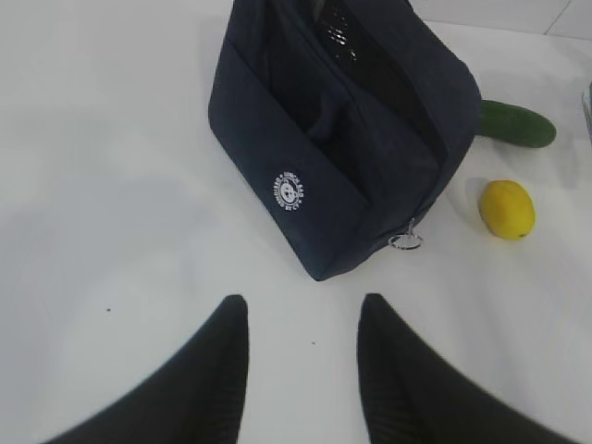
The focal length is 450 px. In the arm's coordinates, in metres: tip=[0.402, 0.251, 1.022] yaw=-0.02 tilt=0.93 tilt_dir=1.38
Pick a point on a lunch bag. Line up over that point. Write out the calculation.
Lunch bag: at (342, 129)
Spot straight below the gripper: (221, 425)
Error right in the image ≈ 0.052 m
Error up in the image ≈ 0.166 m
Image right, in the arm's axes = (cos(yaw), sin(yaw)) = (cos(-0.02), sin(-0.02)) = (1.000, -0.020)
Image up, in the arm's axes = (-sin(yaw), cos(yaw)) = (0.020, 1.000)
Move = error right · image right + error up · image up = 0.052 · (1.000, -0.020) + 0.166 · (0.020, 1.000) = (0.055, 0.165) m
New position = tip + move = (0.402, 0.251) + (0.055, 0.165) = (0.457, 0.416) m
Length of the move = √(0.055² + 0.165²) = 0.174 m
Already lined up (within 0.02 m)? 0.174 ≥ 0.02, so no
